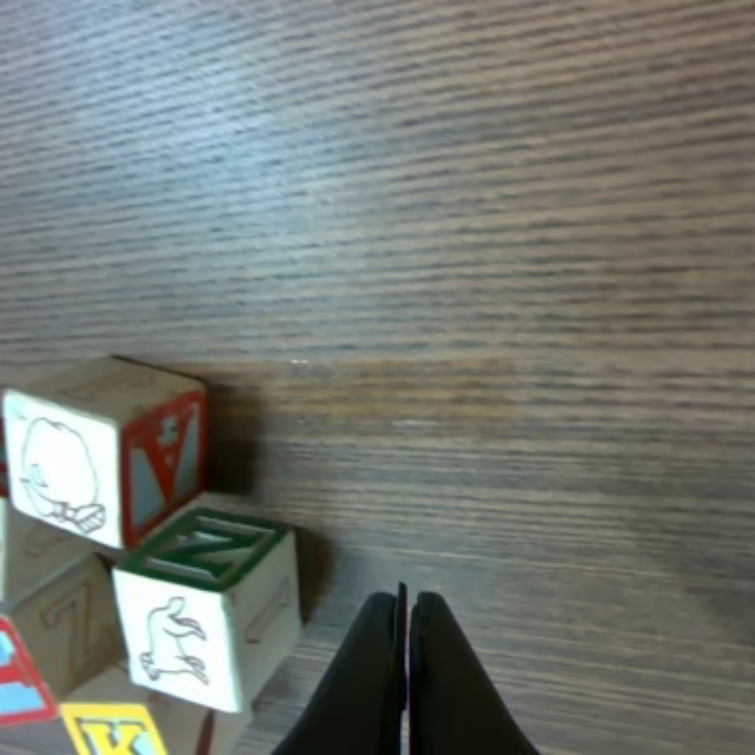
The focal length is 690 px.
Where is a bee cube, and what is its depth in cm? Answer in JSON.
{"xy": [106, 420], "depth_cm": 13.4}
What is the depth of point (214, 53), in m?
0.14
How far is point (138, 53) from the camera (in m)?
0.14
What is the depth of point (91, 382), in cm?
14.9
